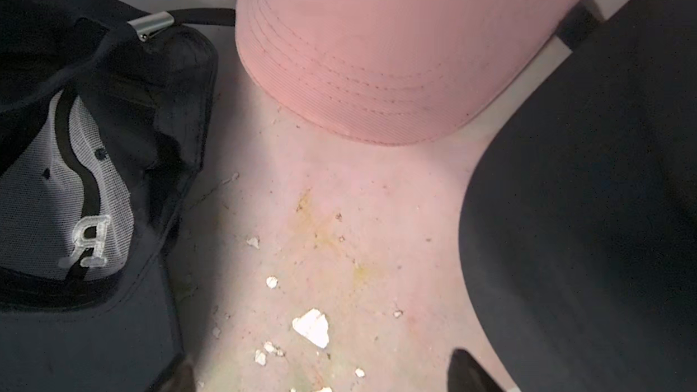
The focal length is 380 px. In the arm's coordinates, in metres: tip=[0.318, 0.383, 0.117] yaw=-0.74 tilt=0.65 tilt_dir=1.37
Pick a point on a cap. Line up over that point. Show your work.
Cap: at (650, 227)
Going straight down, the gripper lands at: (387, 276)
Error right in the picture ~ 0.099 m
Error up in the picture ~ 0.029 m
Picture right, in the arm's axes = (cos(yaw), sin(yaw)) = (cos(-0.74), sin(-0.74)) = (0.738, -0.674)
Picture up, in the arm's axes = (-sin(yaw), cos(yaw)) = (0.674, 0.738)
Move = error right * picture right + error up * picture up = 0.099 * (0.738, -0.674) + 0.029 * (0.674, 0.738) = (0.093, -0.045) m
Target = tip + move = (0.318, 0.383) + (0.093, -0.045) = (0.411, 0.338) m
Distance to move = sqrt(0.093**2 + (-0.045)**2) = 0.103 m
Lined up before moving (within 0.02 m)? 0.103 >= 0.02, so no
